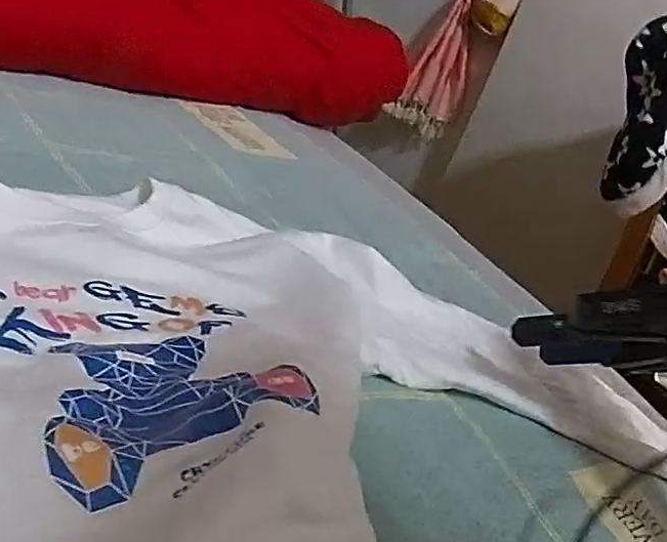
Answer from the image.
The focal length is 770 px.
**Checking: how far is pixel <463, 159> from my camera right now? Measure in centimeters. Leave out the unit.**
203.5

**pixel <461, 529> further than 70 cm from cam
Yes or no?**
No.

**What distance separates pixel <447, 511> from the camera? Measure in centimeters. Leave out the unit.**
35.4

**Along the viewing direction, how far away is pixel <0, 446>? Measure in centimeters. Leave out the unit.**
22.4

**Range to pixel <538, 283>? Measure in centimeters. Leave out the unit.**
181.0

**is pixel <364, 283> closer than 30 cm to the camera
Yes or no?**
No.

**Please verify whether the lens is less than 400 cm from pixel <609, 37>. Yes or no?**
Yes.

